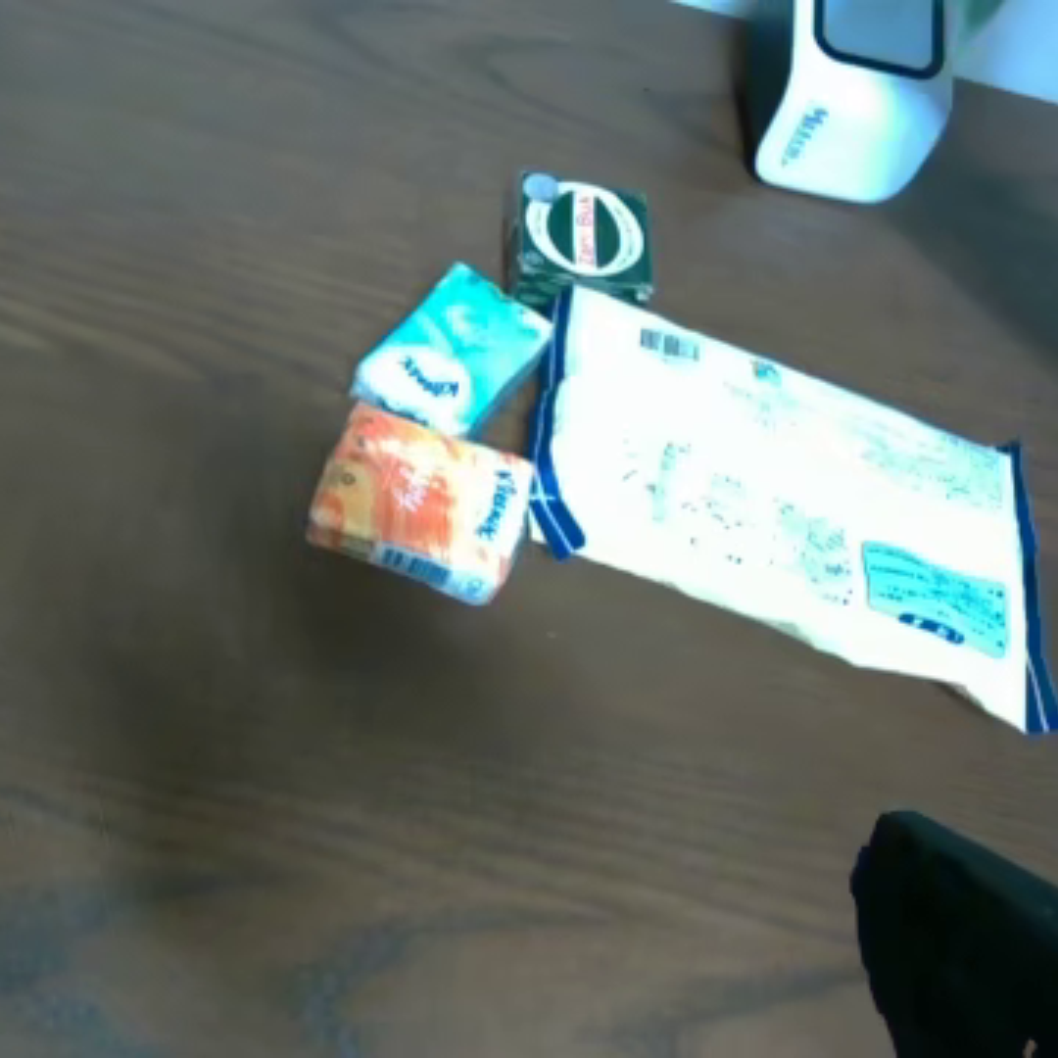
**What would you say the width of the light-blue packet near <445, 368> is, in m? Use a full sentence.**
The physical width of the light-blue packet near <445, 368> comes out to 0.049 m.

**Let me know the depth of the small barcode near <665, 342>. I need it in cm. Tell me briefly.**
The small barcode near <665, 342> sits 38.4 cm from the camera.

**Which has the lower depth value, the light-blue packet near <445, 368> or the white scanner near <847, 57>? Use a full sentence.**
Of the light-blue packet near <445, 368> and the white scanner near <847, 57>, the camera is closer to the light-blue packet.

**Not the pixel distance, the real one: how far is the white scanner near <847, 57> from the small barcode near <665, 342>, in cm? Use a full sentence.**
The real-world distance between the white scanner near <847, 57> and the small barcode near <665, 342> is approximately 21.0 cm.

